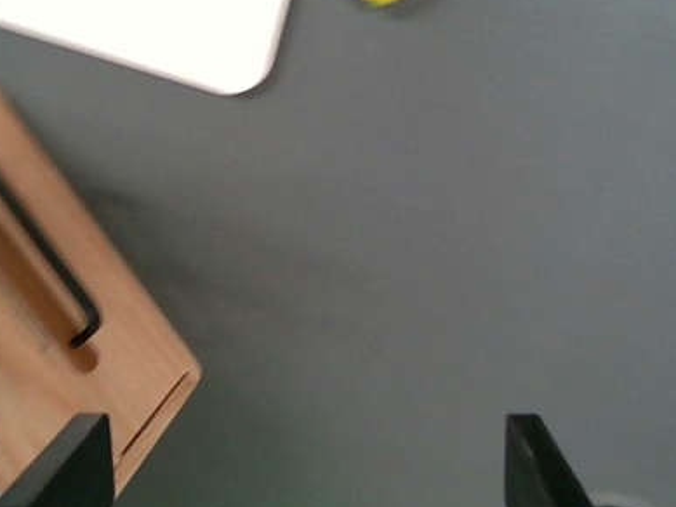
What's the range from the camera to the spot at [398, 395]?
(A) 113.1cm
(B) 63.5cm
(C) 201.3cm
(B)
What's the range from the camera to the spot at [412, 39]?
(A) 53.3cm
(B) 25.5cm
(A)
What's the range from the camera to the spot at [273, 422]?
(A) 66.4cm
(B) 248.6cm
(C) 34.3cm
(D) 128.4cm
(A)
